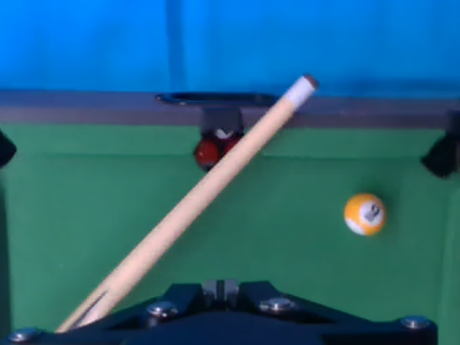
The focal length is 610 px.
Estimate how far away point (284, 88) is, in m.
0.42
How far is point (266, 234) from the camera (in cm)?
38.1
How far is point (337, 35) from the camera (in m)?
0.41
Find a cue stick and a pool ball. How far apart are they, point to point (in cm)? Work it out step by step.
Cue stick: pixel (187, 208), depth ≈ 34.6 cm
Pool ball: pixel (365, 208), depth ≈ 37.2 cm
Gap in the image plane ≈ 10.6 cm
Depth gap = 37.2 - 34.6 = 2.6 cm
Total distance = √(gap in the image plane² + depth gap²) = √(10.6² + 2.6²) = 10.9 cm
